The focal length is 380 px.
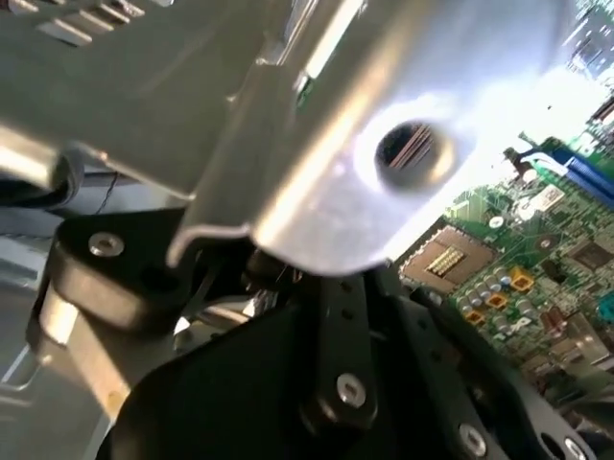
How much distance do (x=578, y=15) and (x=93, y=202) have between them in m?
0.230

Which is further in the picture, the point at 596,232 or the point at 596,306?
the point at 596,306

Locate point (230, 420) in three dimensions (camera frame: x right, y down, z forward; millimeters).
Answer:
(-12, 31, 60)

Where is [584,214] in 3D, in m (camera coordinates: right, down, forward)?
(0.142, -0.008, 0.192)

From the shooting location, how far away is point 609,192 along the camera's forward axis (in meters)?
0.184

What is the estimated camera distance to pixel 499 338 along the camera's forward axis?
0.841 feet

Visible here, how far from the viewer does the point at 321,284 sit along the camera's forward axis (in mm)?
97

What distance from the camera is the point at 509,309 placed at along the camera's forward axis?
23.7 cm

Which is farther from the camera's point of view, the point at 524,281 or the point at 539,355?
the point at 539,355

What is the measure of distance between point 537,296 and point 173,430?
239mm

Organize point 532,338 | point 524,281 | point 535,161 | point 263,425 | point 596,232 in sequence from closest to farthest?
point 263,425 → point 535,161 → point 596,232 → point 524,281 → point 532,338

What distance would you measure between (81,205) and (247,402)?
18.0 centimetres

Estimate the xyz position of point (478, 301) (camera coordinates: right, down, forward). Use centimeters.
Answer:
(10.5, 4.4, 23.0)

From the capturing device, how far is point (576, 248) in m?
0.206

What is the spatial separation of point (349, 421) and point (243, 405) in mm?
18

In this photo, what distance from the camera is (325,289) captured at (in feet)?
0.310

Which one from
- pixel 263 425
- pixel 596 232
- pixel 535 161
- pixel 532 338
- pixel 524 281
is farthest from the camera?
pixel 532 338

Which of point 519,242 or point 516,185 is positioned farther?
point 519,242

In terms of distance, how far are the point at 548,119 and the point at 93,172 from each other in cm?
21.1

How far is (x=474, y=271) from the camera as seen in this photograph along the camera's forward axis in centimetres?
21.5

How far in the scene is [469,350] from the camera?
0.329ft

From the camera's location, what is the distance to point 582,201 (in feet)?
0.614

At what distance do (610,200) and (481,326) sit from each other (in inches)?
4.12
